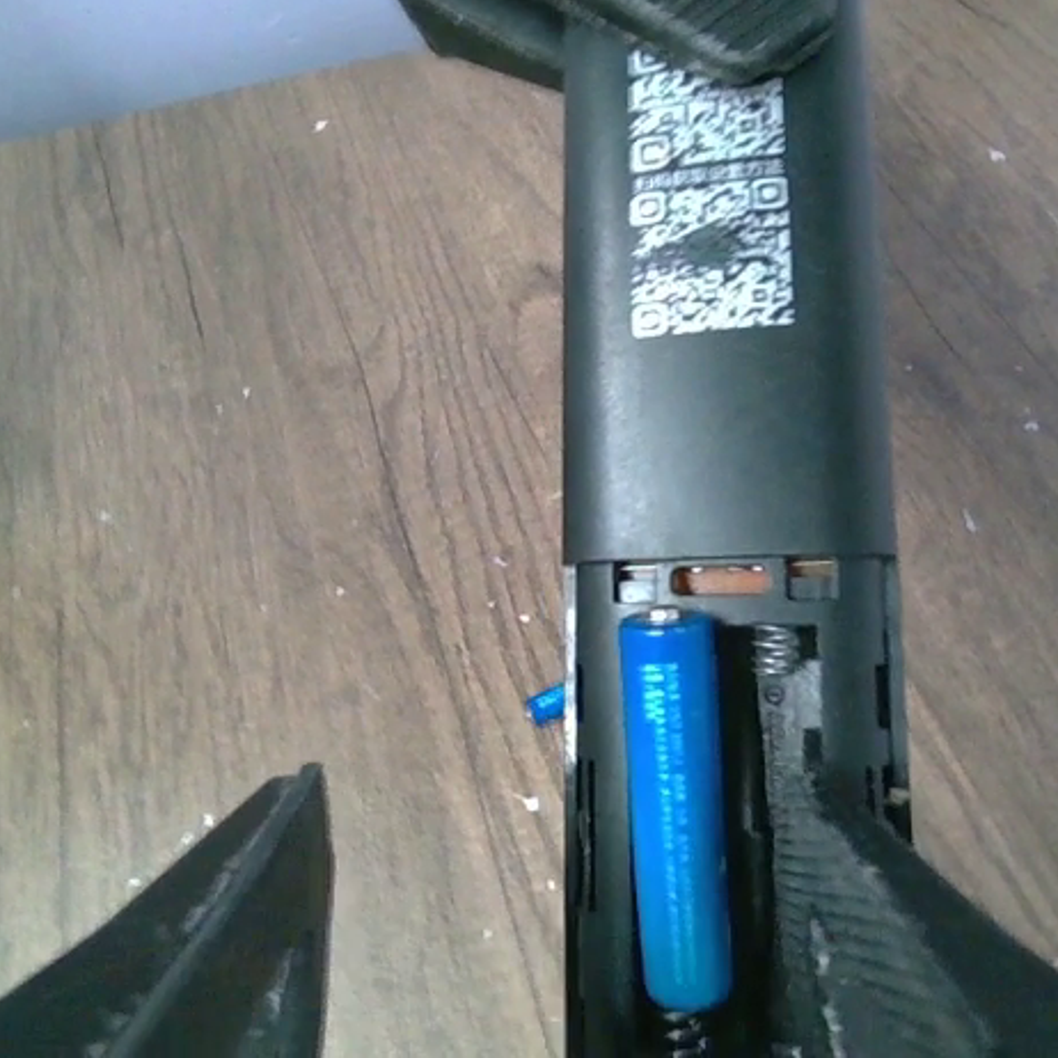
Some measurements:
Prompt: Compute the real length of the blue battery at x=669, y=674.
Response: 4.2 cm

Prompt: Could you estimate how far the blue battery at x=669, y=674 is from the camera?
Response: 9.4 cm

